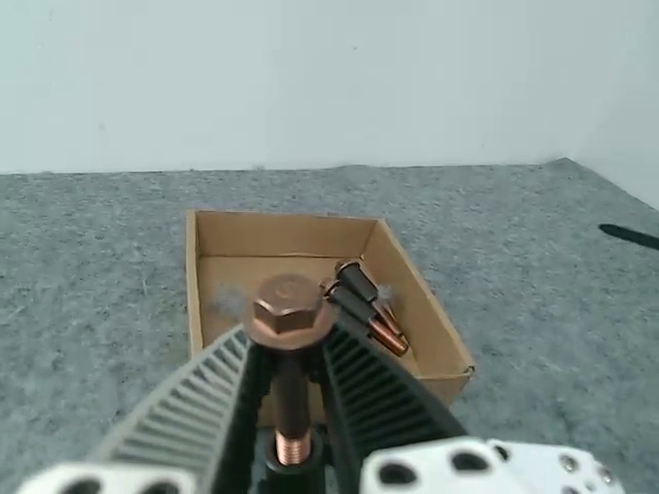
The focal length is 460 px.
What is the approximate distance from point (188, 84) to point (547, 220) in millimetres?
454

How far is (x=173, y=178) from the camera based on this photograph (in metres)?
0.517

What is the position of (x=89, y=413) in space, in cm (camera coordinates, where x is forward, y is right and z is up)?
(29.6, -15.3, -10.3)

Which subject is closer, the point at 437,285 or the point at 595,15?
the point at 437,285

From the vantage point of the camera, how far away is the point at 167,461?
0.249 feet

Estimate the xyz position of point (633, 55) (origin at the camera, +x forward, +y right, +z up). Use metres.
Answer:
(0.705, 0.461, 0.297)

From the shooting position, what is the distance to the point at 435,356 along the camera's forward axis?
0.337 metres

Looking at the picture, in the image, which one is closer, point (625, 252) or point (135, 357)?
point (135, 357)

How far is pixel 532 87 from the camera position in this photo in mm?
678

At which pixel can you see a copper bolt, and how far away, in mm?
(289, 372), 116 mm

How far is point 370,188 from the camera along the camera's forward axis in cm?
57.4

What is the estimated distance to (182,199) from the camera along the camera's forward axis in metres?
0.490

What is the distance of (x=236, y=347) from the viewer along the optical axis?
0.358 feet

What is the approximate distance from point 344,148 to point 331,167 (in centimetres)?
3.1

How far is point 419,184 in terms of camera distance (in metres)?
0.603

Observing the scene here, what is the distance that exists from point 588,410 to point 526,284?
0.145m

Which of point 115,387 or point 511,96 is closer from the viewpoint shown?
point 115,387

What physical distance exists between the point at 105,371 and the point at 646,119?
832 mm
